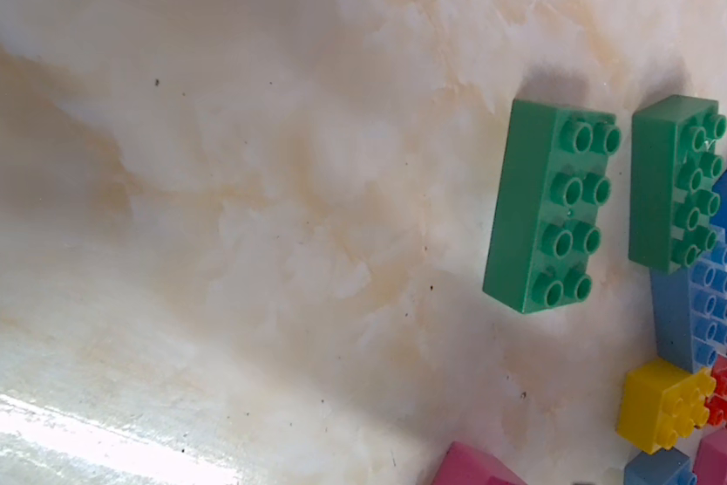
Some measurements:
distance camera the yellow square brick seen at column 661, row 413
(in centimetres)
27.0
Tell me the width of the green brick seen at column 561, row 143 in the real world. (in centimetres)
3.5
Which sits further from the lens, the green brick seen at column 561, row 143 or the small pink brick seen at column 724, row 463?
small pink brick
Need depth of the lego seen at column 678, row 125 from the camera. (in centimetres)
22.0
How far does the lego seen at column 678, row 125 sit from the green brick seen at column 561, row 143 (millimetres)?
70
